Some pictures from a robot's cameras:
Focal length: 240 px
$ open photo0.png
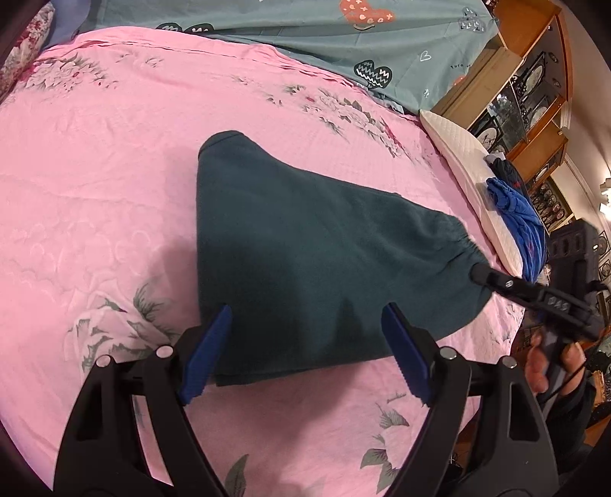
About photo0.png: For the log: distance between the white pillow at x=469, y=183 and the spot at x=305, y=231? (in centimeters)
~66.6 centimeters.

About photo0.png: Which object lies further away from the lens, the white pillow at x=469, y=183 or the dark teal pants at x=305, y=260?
The white pillow.

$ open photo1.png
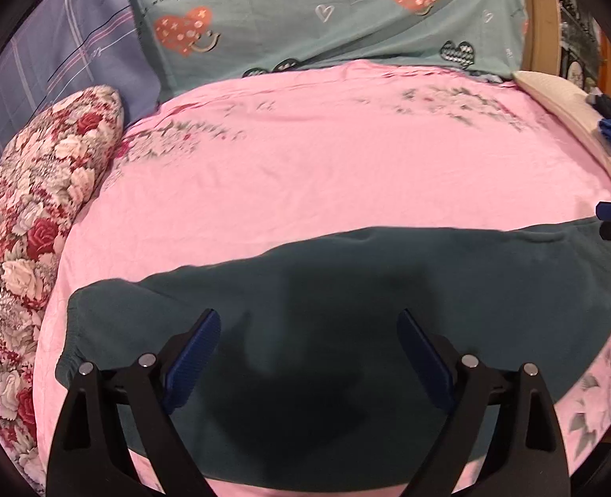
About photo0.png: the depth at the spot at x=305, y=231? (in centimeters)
~16.7 centimeters.

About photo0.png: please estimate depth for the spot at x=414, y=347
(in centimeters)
~7.7 centimeters.

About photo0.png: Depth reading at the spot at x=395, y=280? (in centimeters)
~17.8 centimeters.

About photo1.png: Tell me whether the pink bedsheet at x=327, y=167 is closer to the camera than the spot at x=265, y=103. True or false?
True.

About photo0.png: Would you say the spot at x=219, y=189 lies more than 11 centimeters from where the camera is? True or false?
True.

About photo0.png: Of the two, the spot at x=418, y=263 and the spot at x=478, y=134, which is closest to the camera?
The spot at x=418, y=263.

